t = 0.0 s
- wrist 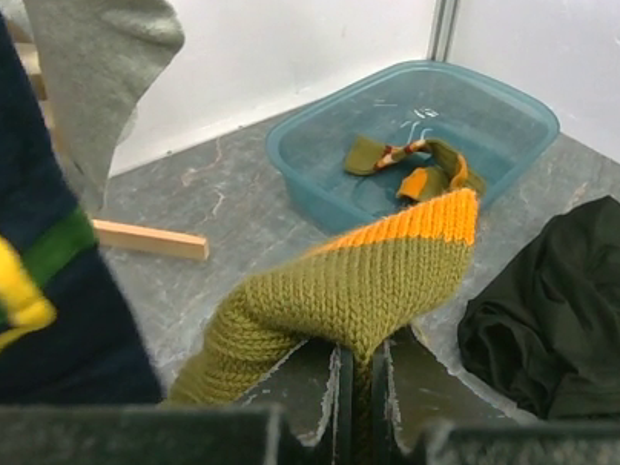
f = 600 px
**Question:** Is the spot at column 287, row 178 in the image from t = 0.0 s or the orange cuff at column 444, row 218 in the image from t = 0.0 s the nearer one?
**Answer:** From the camera's viewpoint, the closer of the spot at column 287, row 178 in the image from t = 0.0 s and the orange cuff at column 444, row 218 in the image from t = 0.0 s is the orange cuff at column 444, row 218 in the image from t = 0.0 s.

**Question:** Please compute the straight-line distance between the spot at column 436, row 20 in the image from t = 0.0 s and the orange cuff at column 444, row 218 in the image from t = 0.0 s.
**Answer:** The Euclidean distance from the spot at column 436, row 20 in the image from t = 0.0 s to the orange cuff at column 444, row 218 in the image from t = 0.0 s measures 38.4 inches.

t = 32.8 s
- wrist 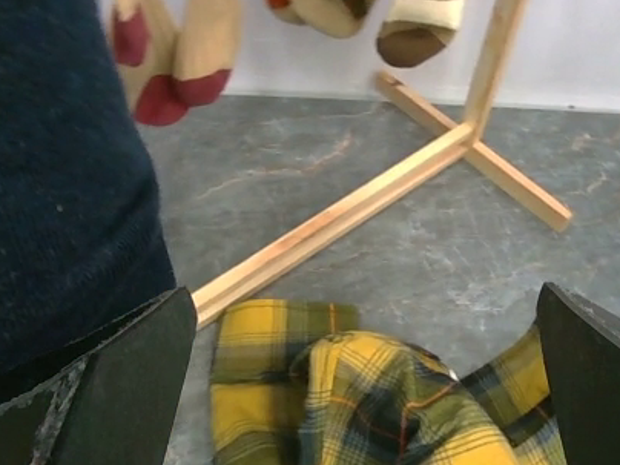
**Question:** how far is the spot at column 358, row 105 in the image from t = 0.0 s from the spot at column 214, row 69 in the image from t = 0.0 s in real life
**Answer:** The direct distance between the spot at column 214, row 69 in the image from t = 0.0 s and the spot at column 358, row 105 in the image from t = 0.0 s works out to 7.5 inches.

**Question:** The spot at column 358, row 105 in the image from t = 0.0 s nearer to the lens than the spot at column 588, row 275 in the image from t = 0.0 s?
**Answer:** nope

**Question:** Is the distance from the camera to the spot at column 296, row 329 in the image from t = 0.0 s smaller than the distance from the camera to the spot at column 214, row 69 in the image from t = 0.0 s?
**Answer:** yep

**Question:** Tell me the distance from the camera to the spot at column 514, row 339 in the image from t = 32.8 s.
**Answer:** Seen from the camera, the spot at column 514, row 339 in the image from t = 32.8 s lies at a depth of 19.8 inches.

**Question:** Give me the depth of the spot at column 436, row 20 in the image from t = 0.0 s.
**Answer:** The spot at column 436, row 20 in the image from t = 0.0 s lies at roughly 39.4 inches from the camera.

